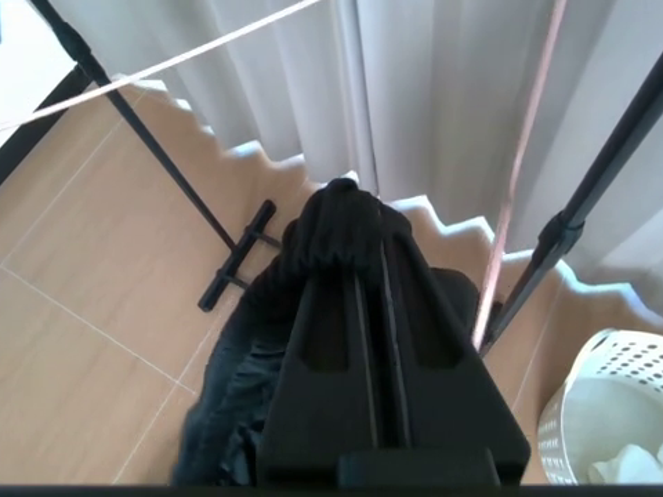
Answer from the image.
[request] Estimate depth: the spot at pixel column 31, row 336. Measure in m. A rough figure will do.
[reply] Roughly 1.4 m.
[request] depth of the spot at pixel column 144, row 330
Measure in m. A rough figure will do.
[reply] Roughly 1.4 m.
[request] Could you tell me how far apart the spot at pixel column 275, row 206 and the spot at pixel column 31, row 336 really are in m? A rough figure will do.
[reply] Roughly 0.9 m.
